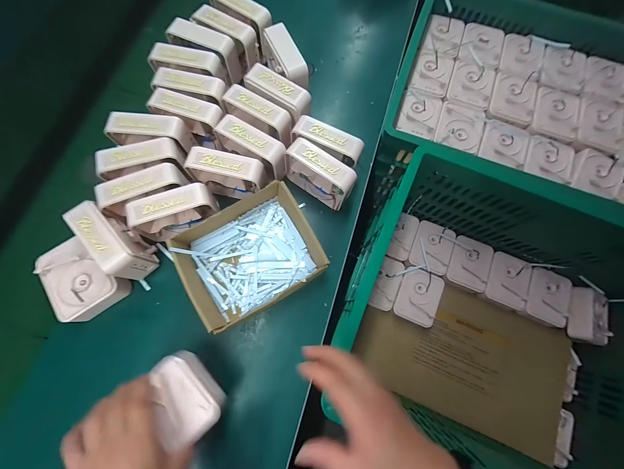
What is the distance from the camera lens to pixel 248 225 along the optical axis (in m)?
0.496

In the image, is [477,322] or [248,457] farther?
[477,322]

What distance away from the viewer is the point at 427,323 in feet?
2.033

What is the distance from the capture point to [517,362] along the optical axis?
626mm

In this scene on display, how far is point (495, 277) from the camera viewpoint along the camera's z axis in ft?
2.129

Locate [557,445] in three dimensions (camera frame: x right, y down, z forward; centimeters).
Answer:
(55.9, 47.9, 60.0)

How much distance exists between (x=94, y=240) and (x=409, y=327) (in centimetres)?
66.2

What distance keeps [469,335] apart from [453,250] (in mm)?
211

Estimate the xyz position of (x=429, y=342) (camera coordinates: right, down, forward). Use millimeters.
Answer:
(291, 265, 649)

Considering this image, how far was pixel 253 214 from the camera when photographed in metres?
0.500

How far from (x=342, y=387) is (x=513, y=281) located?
23.85 inches

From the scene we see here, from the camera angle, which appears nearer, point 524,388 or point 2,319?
point 2,319

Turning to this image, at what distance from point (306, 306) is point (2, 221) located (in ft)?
1.938

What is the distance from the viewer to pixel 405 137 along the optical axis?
19.95 inches

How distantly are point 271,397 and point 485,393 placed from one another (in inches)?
20.48

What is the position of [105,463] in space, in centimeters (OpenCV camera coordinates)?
(-20.9, 23.2, 26.7)

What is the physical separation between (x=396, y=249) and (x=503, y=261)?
0.266 meters

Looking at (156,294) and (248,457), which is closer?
(248,457)

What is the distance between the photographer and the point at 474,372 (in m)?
0.631

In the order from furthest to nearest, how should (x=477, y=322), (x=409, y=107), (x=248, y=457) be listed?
(x=477, y=322), (x=409, y=107), (x=248, y=457)

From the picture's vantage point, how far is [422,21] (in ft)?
1.877

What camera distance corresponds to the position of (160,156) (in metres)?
0.426

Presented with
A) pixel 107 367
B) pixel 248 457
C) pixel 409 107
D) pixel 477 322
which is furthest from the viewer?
pixel 477 322
